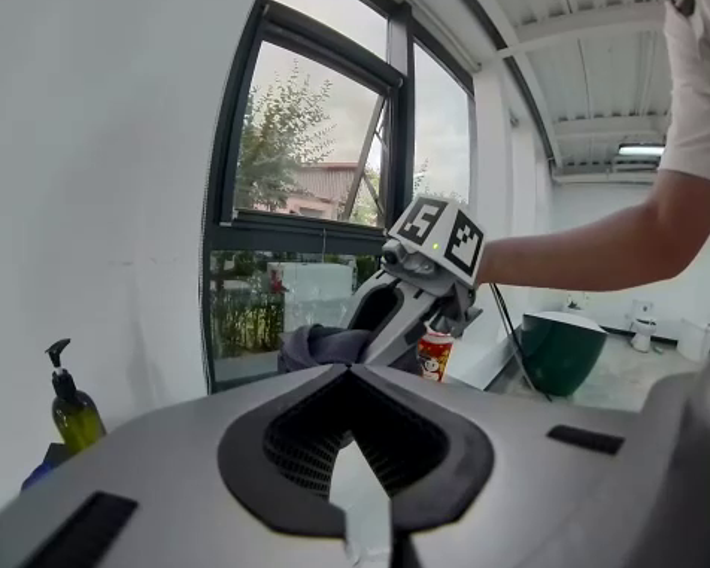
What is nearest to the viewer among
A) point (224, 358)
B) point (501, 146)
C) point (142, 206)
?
point (142, 206)

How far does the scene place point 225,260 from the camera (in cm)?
70.4

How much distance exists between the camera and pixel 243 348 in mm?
831

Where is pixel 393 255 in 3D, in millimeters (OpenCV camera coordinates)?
(42, -31, 247)

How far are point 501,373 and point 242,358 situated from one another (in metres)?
2.113

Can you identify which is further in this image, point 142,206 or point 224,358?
point 224,358

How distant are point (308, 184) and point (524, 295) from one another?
2311 millimetres

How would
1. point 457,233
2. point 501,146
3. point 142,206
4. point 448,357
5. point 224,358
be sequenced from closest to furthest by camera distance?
1. point 457,233
2. point 142,206
3. point 448,357
4. point 224,358
5. point 501,146

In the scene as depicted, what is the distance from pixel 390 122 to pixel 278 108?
20.47 inches

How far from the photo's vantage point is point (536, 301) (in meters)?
2.439

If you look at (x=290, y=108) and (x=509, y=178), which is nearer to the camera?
(x=290, y=108)

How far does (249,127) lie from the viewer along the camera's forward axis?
59.1 cm

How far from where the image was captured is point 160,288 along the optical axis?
0.291 metres

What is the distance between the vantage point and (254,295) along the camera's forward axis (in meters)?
0.807

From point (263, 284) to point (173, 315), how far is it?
50.9cm

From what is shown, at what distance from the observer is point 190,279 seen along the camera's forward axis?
319 mm

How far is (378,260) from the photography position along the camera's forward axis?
1069 millimetres

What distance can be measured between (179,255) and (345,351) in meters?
0.305

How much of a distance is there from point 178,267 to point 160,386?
0.220m

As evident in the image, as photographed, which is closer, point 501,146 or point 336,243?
point 336,243

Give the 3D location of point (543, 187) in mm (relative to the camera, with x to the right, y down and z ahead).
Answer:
(2462, -1187, 2266)

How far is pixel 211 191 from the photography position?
0.480 metres

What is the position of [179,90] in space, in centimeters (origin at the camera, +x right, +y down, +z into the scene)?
(-28.9, -31.2, 22.9)
